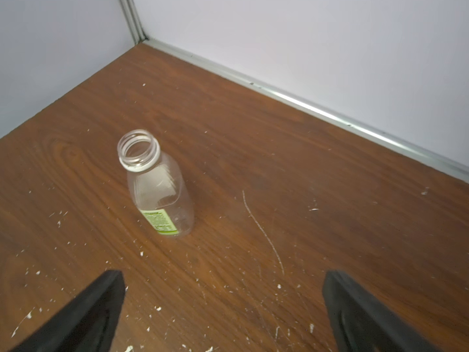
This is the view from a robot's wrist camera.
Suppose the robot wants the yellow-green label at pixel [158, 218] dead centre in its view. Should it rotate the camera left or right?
left
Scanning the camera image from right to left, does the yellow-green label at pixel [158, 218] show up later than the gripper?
yes
